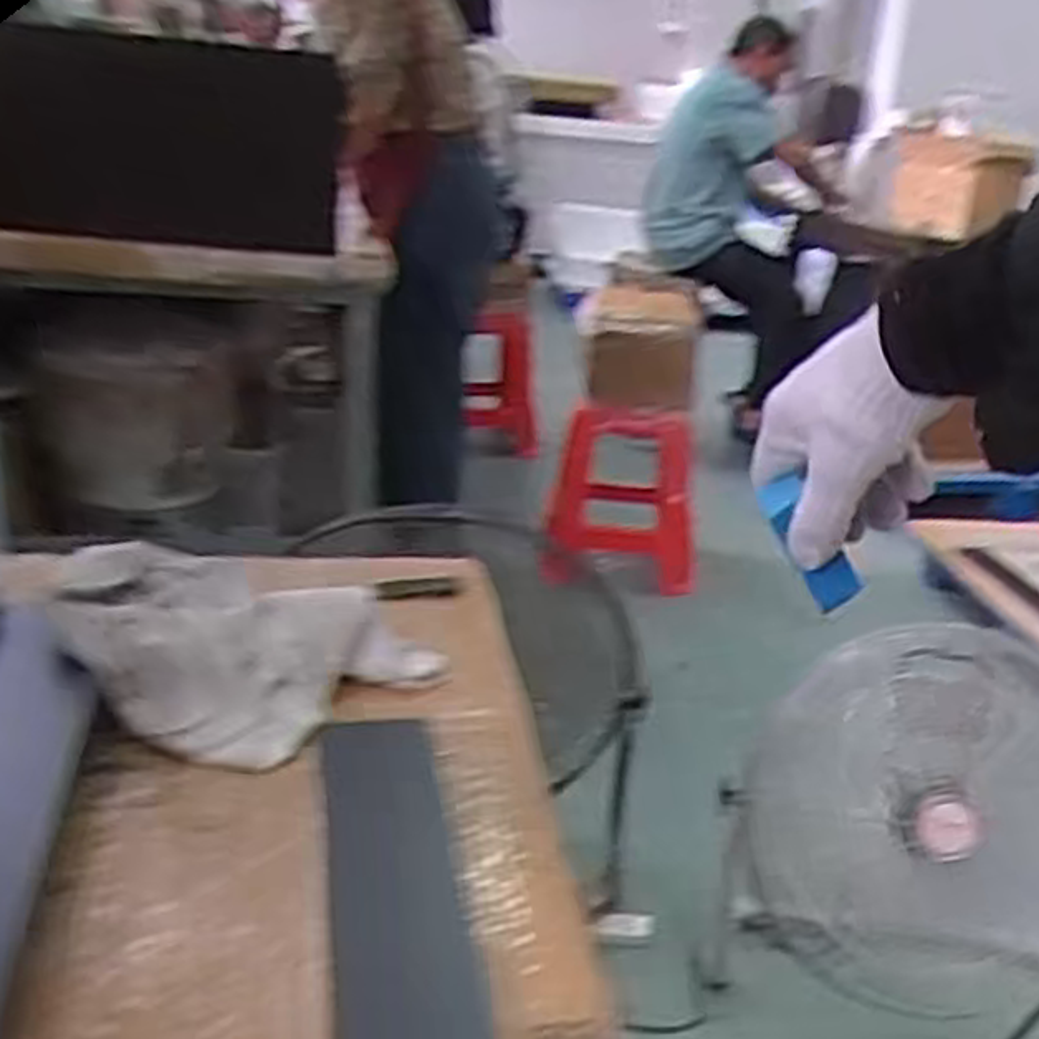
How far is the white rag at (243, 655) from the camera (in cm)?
67.0
